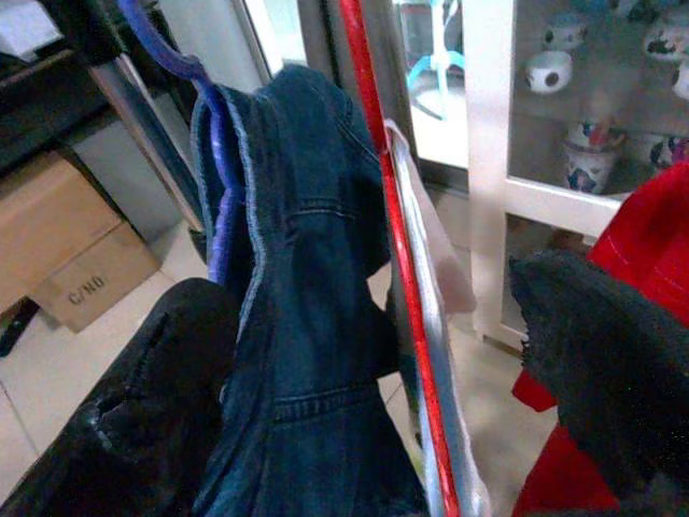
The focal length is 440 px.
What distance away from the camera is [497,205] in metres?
0.678

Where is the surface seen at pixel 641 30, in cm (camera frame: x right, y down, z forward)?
(34.4, -25.9, 51.7)

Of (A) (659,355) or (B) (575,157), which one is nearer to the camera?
(A) (659,355)

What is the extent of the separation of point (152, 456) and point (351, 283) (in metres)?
0.167

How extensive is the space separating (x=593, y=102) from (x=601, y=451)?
2.075ft

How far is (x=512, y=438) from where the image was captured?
0.840 metres

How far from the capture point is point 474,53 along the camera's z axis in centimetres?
53.8

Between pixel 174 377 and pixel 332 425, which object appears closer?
pixel 174 377

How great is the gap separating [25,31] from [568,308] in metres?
1.310

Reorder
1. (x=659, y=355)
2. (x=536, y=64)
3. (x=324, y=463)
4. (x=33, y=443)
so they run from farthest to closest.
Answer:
1. (x=33, y=443)
2. (x=536, y=64)
3. (x=324, y=463)
4. (x=659, y=355)

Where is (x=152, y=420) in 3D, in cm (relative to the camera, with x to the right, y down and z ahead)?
(-2.8, 2.4, 6.3)

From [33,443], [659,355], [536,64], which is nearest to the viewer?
[659,355]

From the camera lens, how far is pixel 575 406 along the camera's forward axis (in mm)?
82

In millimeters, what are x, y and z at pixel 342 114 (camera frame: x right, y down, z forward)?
(-2, -76, 243)

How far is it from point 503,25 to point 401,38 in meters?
0.549

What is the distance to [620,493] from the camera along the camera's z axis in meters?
0.069

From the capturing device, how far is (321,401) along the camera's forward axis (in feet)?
0.666

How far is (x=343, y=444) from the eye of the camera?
207 mm

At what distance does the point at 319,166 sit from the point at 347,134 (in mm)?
38

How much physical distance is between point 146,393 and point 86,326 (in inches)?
60.77

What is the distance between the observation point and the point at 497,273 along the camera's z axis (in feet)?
2.590

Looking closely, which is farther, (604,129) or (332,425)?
(604,129)

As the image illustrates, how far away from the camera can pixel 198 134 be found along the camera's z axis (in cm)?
15.7
